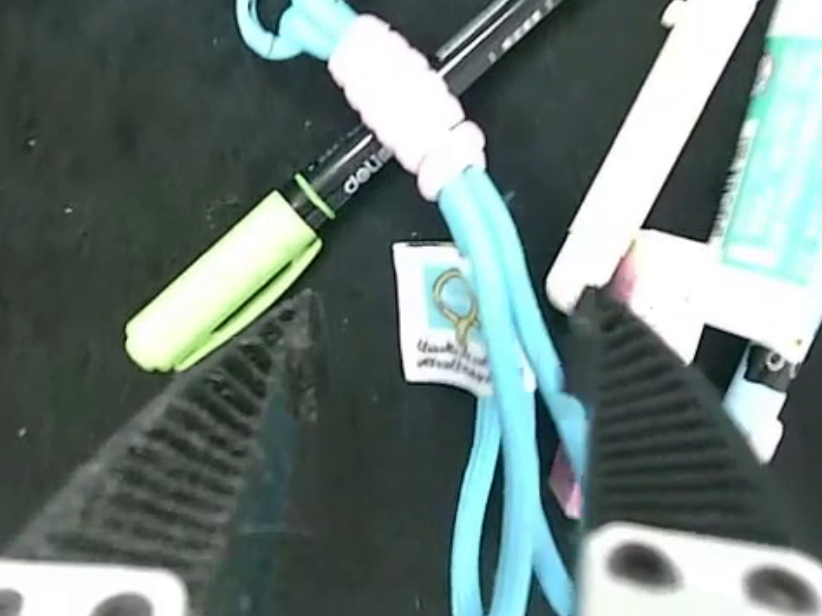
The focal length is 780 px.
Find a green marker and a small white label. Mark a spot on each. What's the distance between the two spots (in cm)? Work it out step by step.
Green marker: pixel (255, 261), depth ≈ 15.0 cm
Small white label: pixel (437, 302), depth ≈ 16.1 cm
Offset across the image ≈ 3.7 cm
Depth offset = 16.1 − 15.0 = 1.1 cm
Distance = √(offset across the image² + depth offset²) = √(3.7² + 1.1²) = 3.9 cm
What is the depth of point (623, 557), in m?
0.079
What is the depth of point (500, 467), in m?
0.169
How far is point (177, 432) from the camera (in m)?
0.104
